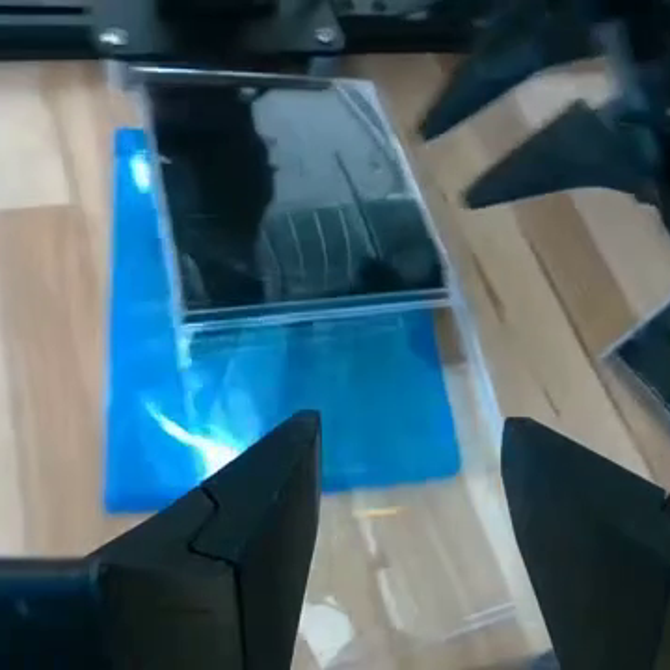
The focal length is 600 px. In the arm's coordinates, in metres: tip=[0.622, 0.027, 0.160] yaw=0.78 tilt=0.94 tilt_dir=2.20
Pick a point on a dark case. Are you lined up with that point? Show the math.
Dark case: at (302, 213)
Spot straight below the gripper: (330, 586)
Offset right in the image ≈ -0.023 m
Offset up in the image ≈ 0.152 m
Image right, in the arm's axes = (cos(yaw), sin(yaw)) = (cos(0.78), sin(0.78)) = (0.711, 0.703)
Image up, in the arm's axes = (-sin(yaw), cos(yaw)) = (-0.703, 0.711)
Move = offset right * image right + offset up * image up = -0.023 * (0.711, 0.703) + 0.152 * (-0.703, 0.711) = (-0.123, 0.092) m
Target = tip + move = (0.622, 0.027) + (-0.123, 0.092) = (0.499, 0.119) m
Distance to move = sqrt((-0.123)^2 + 0.092^2) = 0.154 m
Lined up (within 0.02 m)? 0.154 >= 0.02, so no
